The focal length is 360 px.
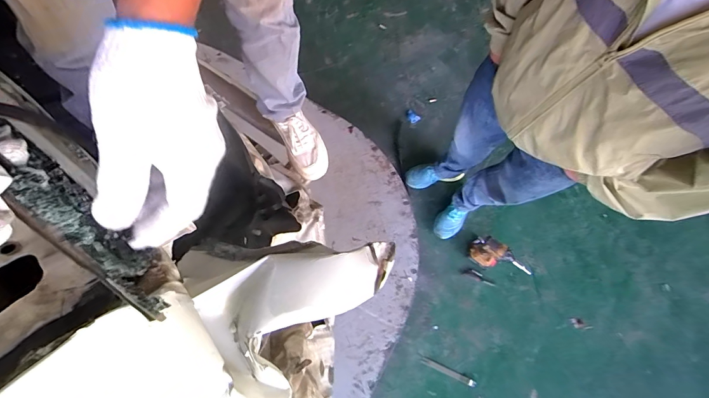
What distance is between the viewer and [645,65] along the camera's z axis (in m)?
0.492

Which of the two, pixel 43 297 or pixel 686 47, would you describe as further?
pixel 686 47

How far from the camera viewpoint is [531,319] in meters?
1.533

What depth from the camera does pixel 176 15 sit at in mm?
221

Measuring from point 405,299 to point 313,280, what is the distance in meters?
1.062

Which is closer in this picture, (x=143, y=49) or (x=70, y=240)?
(x=143, y=49)

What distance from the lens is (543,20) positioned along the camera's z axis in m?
0.605

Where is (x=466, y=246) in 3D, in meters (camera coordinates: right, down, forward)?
(0.497, 0.211, 1.596)

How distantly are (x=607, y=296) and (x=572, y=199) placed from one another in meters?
0.472

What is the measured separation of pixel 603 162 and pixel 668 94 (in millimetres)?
164

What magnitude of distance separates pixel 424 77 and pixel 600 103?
142.4 centimetres

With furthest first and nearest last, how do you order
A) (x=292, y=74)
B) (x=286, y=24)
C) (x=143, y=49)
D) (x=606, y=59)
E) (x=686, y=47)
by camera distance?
1. (x=292, y=74)
2. (x=286, y=24)
3. (x=606, y=59)
4. (x=686, y=47)
5. (x=143, y=49)

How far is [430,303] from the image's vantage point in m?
1.544

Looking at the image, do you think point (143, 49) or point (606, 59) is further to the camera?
point (606, 59)

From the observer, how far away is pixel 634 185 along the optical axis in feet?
2.323

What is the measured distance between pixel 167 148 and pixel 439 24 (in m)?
2.088

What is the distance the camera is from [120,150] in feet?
0.766

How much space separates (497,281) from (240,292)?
1397 millimetres

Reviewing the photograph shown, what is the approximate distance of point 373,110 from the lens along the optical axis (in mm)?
1866

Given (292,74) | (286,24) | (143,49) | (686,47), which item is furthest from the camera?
(292,74)

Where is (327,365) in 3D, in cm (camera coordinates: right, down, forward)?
(-5.6, 34.4, 74.4)

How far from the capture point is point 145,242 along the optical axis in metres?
0.277

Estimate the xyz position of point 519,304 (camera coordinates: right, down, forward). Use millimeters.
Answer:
(714, 455, 1553)
